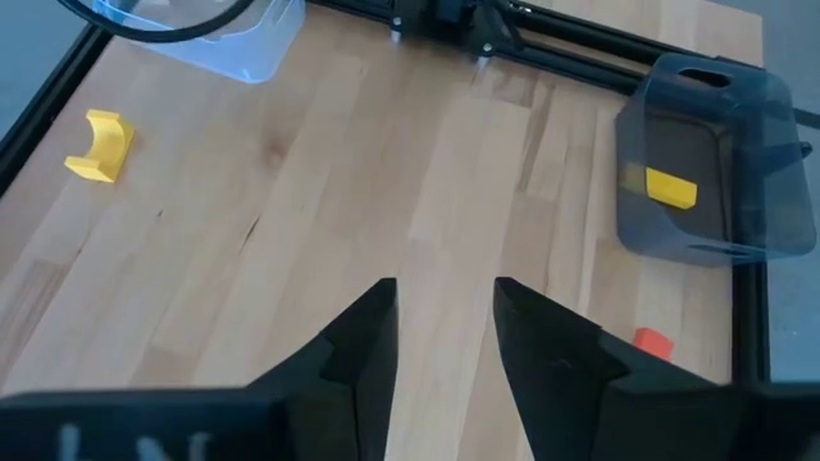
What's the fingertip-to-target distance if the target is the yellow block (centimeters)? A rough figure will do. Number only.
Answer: 44
